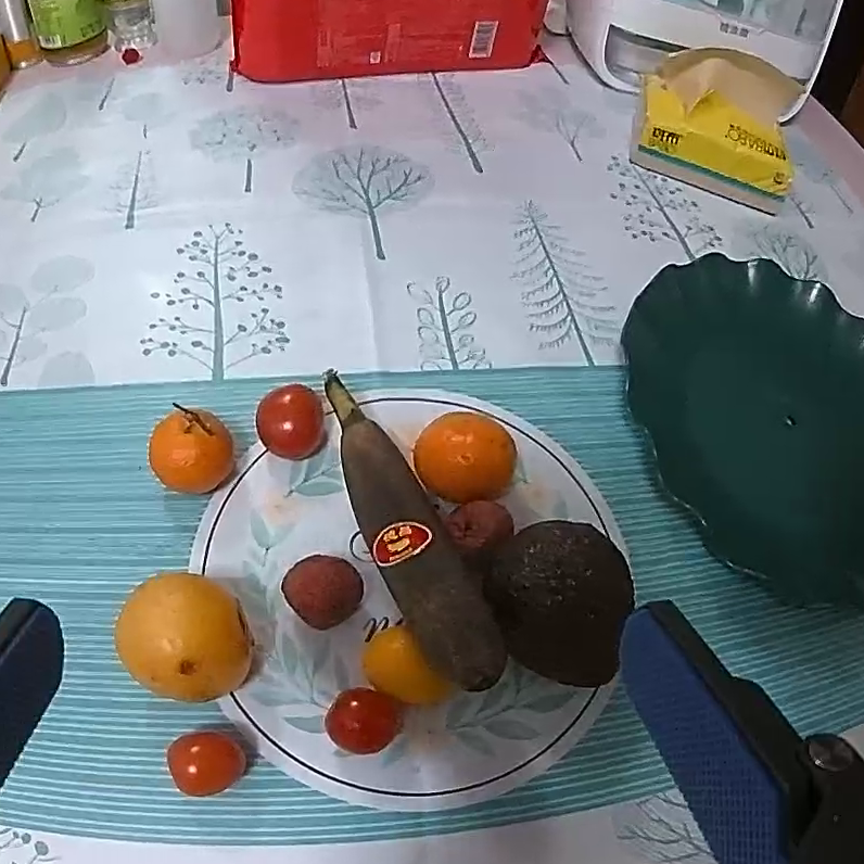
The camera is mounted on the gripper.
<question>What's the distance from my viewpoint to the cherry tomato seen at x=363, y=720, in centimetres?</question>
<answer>23.6 cm</answer>
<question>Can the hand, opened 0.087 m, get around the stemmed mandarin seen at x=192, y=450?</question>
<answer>yes</answer>
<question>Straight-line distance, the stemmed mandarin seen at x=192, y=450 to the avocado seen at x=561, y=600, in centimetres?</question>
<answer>16.8 cm</answer>
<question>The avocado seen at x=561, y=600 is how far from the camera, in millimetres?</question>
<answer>231 mm</answer>
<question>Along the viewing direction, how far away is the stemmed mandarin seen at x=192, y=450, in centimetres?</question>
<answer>29.2 cm</answer>
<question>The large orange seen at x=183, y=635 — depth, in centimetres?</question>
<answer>22.9 cm</answer>
